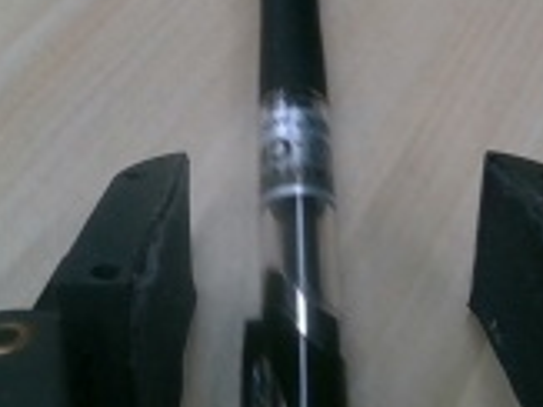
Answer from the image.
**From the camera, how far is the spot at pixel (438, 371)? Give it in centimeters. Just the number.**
10.7

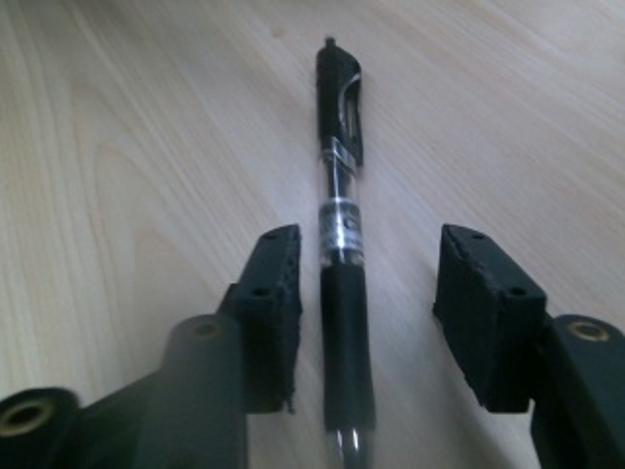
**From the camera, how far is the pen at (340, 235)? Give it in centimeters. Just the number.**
10.2

